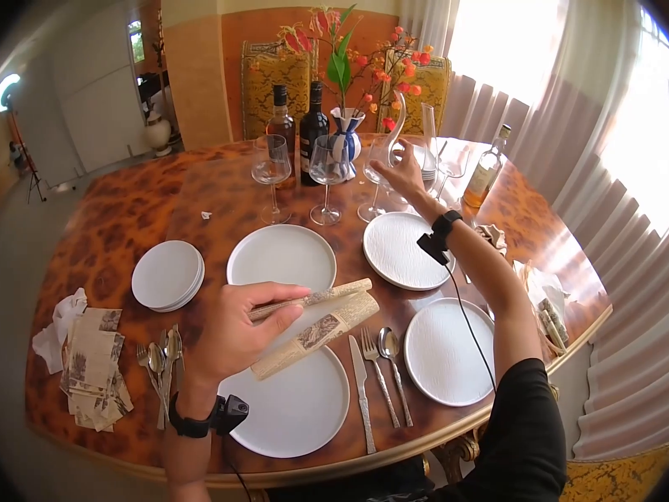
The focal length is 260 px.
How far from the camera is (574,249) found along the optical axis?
3.591ft

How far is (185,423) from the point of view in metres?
0.200

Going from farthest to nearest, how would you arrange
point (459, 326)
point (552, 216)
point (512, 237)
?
1. point (552, 216)
2. point (512, 237)
3. point (459, 326)

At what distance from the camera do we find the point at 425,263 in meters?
0.575

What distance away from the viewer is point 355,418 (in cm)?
36.2

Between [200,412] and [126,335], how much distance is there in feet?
1.182

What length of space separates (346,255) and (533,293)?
53.0 centimetres

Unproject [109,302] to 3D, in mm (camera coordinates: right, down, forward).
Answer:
(-545, 123, 436)

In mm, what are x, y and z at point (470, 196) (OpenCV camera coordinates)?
(437, -176, 732)

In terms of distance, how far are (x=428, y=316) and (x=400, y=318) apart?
2.27 inches

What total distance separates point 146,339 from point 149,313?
0.063 metres

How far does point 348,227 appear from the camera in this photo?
66.0 centimetres

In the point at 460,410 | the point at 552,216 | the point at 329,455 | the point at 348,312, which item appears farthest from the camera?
the point at 552,216

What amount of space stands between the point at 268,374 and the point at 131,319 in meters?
0.446

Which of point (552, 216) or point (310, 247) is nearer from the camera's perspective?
point (310, 247)

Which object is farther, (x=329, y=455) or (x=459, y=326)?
(x=459, y=326)

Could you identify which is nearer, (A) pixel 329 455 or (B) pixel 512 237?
(A) pixel 329 455

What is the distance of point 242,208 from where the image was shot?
2.171 ft

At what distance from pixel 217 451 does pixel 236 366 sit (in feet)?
0.707

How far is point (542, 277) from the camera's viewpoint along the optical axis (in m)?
0.577

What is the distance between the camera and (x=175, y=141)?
236.7 centimetres

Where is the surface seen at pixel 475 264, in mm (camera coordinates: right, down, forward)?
(221, 20, 359)

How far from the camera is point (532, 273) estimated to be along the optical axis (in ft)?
1.928
